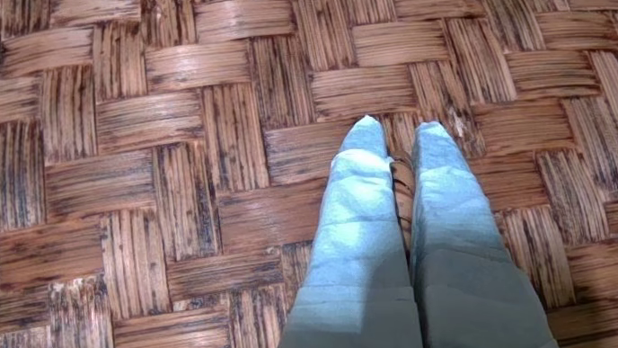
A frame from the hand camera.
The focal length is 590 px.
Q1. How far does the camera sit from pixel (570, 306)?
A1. Pixel (570, 306) appears at a camera distance of 133mm.

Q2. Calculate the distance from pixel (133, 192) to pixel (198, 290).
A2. Between pixel (133, 192) and pixel (198, 290), the distance is 29mm.

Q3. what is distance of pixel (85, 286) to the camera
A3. Pixel (85, 286) has a depth from the camera of 139mm.

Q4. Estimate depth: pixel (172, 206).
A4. From the look of it, pixel (172, 206) is 143mm from the camera.

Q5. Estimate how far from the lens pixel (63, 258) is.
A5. The distance between the lens and pixel (63, 258) is 141mm.

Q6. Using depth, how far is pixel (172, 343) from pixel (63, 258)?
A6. The vector from pixel (172, 343) to pixel (63, 258) has a length of 33mm.

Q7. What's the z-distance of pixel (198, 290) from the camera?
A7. The distance from the camera to pixel (198, 290) comes out to 138mm.

